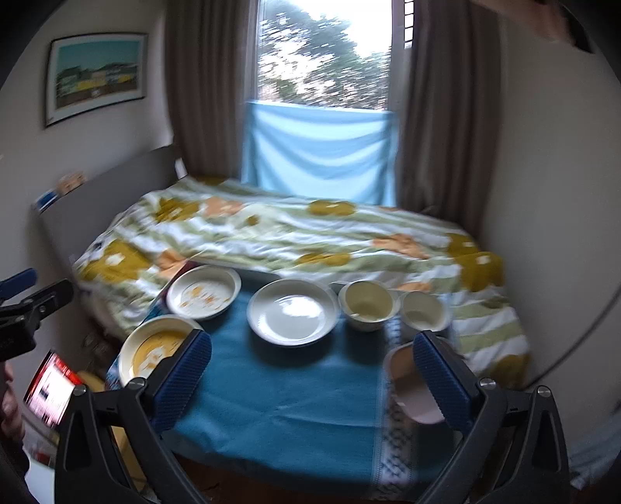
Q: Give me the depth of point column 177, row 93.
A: Roughly 1.098 m.
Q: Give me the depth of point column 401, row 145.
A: Roughly 1.251 m.
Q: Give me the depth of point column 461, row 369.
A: Roughly 0.078 m.
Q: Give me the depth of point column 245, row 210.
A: Roughly 1.187 m.
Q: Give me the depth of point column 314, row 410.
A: Roughly 0.329 m.
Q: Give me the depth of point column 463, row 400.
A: Roughly 0.064 m.
